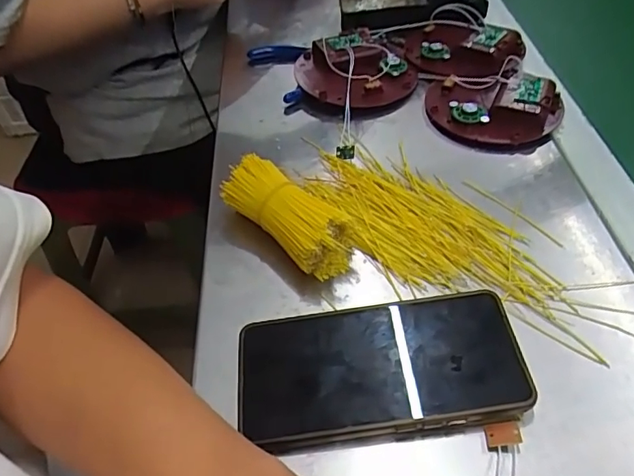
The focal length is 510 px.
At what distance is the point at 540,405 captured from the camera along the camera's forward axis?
284mm

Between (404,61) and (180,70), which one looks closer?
(404,61)

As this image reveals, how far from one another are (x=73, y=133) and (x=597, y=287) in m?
0.737

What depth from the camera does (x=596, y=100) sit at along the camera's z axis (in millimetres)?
1262

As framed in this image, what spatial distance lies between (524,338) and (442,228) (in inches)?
3.69

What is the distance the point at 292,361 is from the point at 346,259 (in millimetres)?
89

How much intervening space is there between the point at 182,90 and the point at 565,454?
0.645m

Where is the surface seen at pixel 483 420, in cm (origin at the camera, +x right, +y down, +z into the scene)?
(8.9, 9.8, 27.1)

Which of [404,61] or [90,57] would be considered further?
[90,57]

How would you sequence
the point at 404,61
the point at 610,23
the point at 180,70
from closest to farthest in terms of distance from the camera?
1. the point at 404,61
2. the point at 180,70
3. the point at 610,23

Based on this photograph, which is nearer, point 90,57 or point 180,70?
point 90,57

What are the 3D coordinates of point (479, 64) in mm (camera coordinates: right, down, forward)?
(151, -160, 467)

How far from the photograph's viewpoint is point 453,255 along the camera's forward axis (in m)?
0.350

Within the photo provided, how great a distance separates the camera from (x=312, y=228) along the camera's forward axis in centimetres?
33.7

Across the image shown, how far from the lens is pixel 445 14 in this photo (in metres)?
0.505

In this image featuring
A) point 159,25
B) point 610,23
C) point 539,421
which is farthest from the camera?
point 610,23

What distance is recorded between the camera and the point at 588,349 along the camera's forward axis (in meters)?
0.304

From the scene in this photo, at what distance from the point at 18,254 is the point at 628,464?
0.347 meters

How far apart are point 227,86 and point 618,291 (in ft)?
1.843

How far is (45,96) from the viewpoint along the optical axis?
754 millimetres

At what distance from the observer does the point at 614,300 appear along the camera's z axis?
12.76 inches

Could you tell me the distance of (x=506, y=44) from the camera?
18.70 inches

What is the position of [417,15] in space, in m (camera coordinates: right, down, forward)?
(0.107, -0.236, 0.540)
